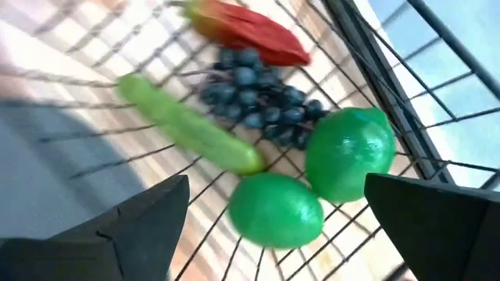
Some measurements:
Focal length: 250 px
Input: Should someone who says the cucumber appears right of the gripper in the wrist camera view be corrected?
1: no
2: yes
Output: 2
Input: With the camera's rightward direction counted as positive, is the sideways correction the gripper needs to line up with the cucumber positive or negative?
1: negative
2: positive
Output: 1
